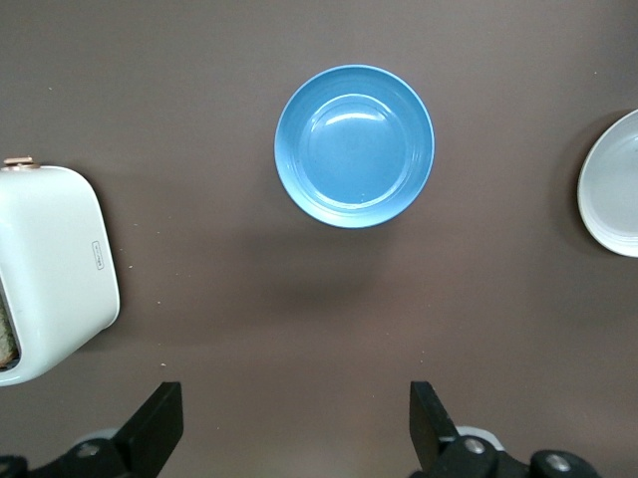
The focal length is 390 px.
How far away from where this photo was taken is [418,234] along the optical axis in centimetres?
53.0

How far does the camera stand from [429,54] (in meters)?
0.47

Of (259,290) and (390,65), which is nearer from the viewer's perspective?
(390,65)

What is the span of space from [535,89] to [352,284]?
1.134 feet

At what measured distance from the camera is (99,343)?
576 mm

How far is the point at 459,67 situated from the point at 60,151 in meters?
0.53

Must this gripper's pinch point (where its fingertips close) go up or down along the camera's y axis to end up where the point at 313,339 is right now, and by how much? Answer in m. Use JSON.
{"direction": "down", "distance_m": 0.079}

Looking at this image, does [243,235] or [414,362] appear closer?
[243,235]

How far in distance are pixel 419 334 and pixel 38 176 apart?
52.8cm

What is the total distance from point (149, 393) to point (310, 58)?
1.782 feet

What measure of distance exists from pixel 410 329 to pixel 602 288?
27.9cm

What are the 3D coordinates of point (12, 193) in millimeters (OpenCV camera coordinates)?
(-314, -50, 387)

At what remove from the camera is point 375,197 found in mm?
510

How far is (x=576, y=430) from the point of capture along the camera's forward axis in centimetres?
60.5

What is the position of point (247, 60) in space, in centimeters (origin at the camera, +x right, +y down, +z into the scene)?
(-9.3, -22.8, 47.9)

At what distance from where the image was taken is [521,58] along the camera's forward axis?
474 mm

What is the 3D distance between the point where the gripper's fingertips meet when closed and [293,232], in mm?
376

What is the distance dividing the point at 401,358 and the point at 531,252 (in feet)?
0.79

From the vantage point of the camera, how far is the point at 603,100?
484 millimetres

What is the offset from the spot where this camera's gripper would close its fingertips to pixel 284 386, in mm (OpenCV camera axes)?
(-48, 158, 427)

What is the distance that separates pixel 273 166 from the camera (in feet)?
1.67

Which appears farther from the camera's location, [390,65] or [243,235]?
[243,235]

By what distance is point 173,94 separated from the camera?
19.25 inches

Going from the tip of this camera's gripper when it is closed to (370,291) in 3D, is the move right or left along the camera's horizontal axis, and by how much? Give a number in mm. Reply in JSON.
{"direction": "right", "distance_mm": 79}

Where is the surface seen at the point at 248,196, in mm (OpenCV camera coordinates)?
(-99, -63, 520)
